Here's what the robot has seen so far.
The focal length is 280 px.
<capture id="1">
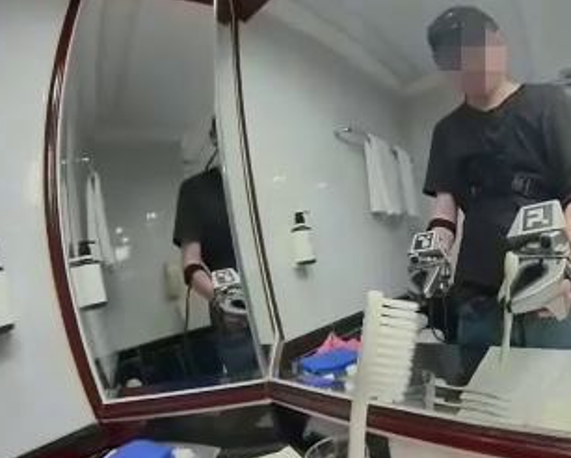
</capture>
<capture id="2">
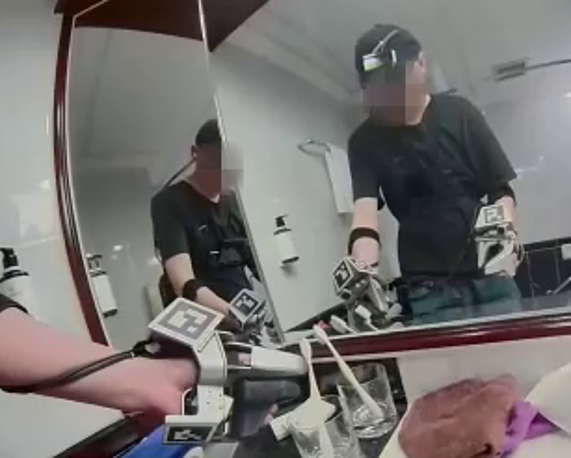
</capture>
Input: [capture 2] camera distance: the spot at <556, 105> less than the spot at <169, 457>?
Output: Nope
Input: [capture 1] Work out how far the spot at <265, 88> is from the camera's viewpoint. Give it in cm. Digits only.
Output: 100.0
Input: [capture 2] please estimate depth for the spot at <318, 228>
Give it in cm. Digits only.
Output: 127.2
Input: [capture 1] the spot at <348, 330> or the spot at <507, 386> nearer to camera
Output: spot at <507, 386>
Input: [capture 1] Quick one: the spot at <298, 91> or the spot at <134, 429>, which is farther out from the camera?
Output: spot at <298, 91>
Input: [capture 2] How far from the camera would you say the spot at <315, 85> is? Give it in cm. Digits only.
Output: 167.6
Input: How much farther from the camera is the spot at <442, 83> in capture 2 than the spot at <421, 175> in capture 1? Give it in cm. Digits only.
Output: 24.9
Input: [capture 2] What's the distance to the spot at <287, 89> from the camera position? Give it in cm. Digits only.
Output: 144.2
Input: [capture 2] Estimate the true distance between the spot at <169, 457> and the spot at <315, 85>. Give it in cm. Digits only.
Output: 180.3
